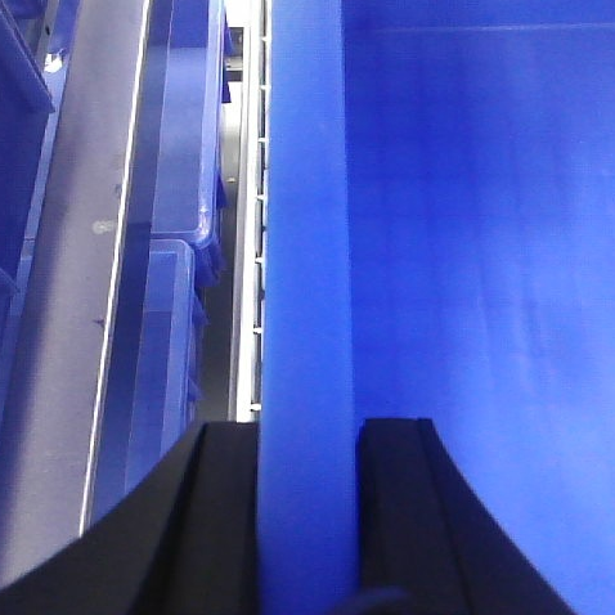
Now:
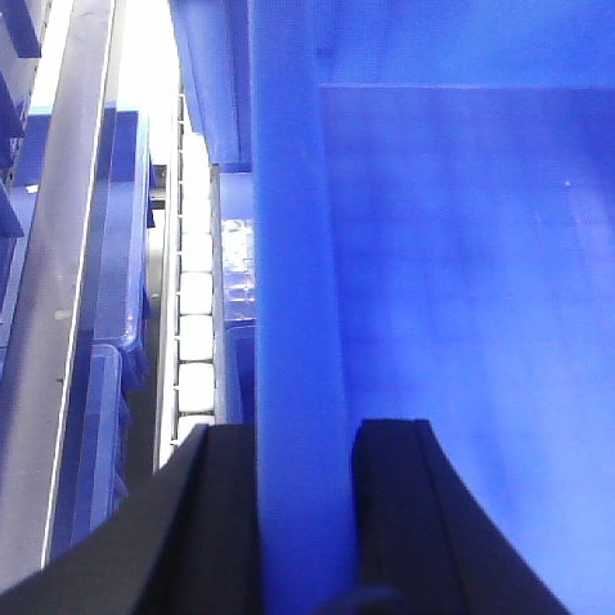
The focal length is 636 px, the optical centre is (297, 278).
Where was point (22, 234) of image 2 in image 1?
[53, 110]
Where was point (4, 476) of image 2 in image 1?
[27, 446]
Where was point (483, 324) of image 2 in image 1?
out of view
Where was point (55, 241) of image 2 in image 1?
[94, 124]
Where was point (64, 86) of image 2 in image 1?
out of view
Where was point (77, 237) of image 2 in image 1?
[122, 119]
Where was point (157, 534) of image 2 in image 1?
on the gripper
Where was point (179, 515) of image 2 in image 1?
on the gripper
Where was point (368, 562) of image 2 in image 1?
on the gripper
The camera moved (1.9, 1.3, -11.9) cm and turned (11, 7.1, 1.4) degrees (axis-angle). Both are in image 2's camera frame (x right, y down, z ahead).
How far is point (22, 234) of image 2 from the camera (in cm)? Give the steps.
Same point in image 1: (53, 110)
Lens distortion: small
Corrected for the turn = (53, 110) rotated by (-11, -7.1, -1.4) degrees = (-36, 237)
Shift in x = -36 - 22 = -58 px
Pixels from centre = -36 - 297 = -333 px
Depth = (focal length · move right - pixels from centre · move ahead) / shift = (636 · 1.9 - (-333) · (-11.9)) / (-58) = (1208.4 - 3962.7) / (-58) = -2754.3 / (-58) = 47.5 cm
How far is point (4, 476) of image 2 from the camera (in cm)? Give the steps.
Same point in image 1: (27, 446)
Lens distortion: small
Corrected for the turn = (27, 446) rotated by (-11, -7.1, -1.4) degrees = (-92, 611)
Shift in y = 611 - 476 = 135 px
Pixels from centre = 611 - 278 = 333 px
Depth = (focal length · move down - pixels from centre · move ahead) / shift = (636 · 1.3 - 333 · (-11.9)) / 135 = (826.8 - (-3962.7)) / 135 = 4789.5 / 135 = 35.5 cm
